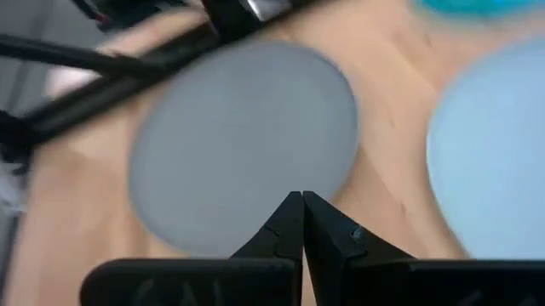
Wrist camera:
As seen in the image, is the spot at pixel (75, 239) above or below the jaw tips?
In the image, the spot at pixel (75, 239) is below the jaw tips.

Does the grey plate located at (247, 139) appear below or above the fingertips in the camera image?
The grey plate located at (247, 139) appears above the fingertips in the camera image.

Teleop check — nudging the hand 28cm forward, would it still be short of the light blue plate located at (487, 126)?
no

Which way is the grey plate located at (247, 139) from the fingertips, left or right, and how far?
About 3.8cm left, I think.

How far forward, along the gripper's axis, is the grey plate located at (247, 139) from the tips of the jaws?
19.2cm along the approach axis.

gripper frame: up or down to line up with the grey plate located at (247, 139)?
It's down.

